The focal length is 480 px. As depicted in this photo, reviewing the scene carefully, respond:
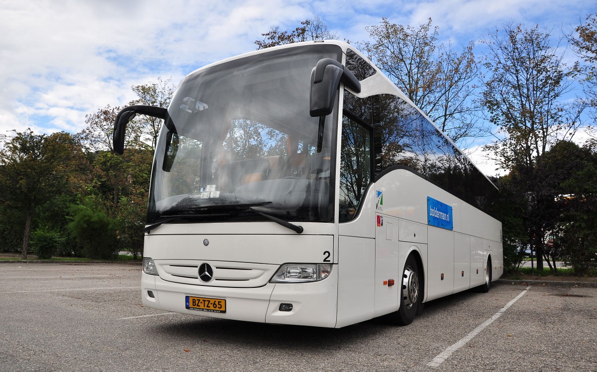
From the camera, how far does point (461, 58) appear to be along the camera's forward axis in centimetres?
2347

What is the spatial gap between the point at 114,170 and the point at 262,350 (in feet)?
106

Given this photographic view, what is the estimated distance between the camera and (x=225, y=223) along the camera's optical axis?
16.6 feet

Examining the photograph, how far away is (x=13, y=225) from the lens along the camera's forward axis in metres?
30.5

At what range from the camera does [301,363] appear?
14.7ft

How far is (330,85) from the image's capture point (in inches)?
174

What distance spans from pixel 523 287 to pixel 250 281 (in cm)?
1316

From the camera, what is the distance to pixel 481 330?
21.9ft

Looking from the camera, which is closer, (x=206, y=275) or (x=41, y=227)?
(x=206, y=275)

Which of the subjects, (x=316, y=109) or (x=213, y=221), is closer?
(x=316, y=109)

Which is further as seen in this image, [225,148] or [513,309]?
[513,309]

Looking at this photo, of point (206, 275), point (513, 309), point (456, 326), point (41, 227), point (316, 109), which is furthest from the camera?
point (41, 227)

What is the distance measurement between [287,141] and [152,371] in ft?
8.36

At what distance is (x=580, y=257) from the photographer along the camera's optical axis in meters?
17.2

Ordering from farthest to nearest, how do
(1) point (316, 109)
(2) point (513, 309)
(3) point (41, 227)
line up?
1. (3) point (41, 227)
2. (2) point (513, 309)
3. (1) point (316, 109)

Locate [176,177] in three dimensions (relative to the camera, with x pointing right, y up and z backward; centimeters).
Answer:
(-143, 10, -557)

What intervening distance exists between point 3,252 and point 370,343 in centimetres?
3751

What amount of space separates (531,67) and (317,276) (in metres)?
21.2

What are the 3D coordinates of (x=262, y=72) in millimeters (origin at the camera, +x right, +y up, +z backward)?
(-418, 1329, -5586)

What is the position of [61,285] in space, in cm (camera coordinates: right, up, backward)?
(-582, -245, -1170)

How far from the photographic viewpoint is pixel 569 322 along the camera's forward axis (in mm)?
7656

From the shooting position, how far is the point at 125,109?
5.97 metres

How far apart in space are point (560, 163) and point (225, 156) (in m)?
16.7
